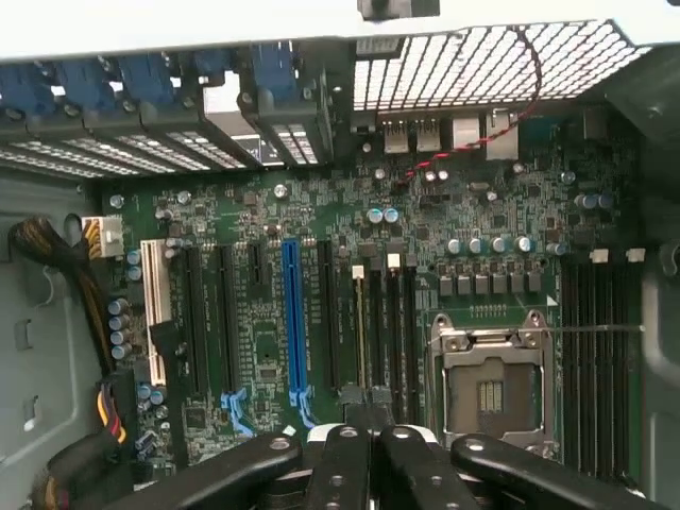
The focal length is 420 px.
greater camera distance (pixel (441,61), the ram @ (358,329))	the ram @ (358,329)
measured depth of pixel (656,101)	0.175 m
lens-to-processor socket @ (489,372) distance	0.251 m
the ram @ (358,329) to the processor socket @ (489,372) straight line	0.083 m
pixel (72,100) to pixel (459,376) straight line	0.233 m
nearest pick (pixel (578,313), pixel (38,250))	pixel (38,250)
